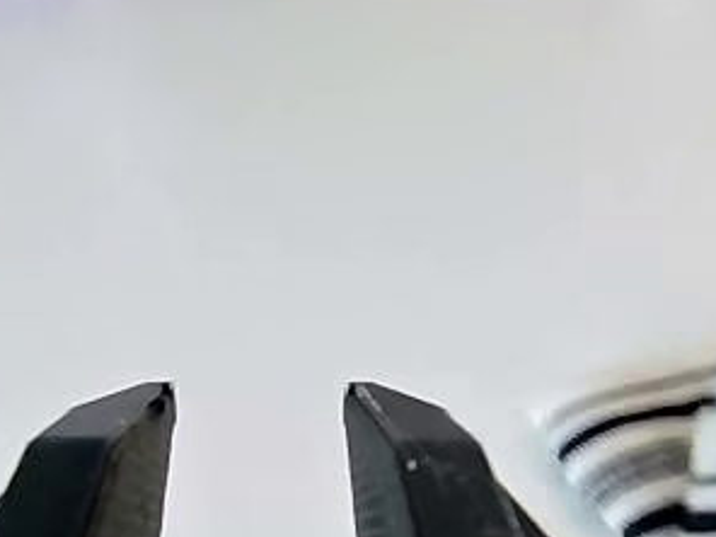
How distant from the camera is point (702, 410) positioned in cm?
14.8

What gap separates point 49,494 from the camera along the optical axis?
0.210 feet

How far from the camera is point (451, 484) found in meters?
0.07

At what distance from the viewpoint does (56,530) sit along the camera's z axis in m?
0.06

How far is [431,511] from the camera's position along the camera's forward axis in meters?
0.07

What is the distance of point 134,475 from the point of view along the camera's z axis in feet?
0.24

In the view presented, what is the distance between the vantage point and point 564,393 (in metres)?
0.16

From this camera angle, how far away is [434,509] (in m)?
0.07
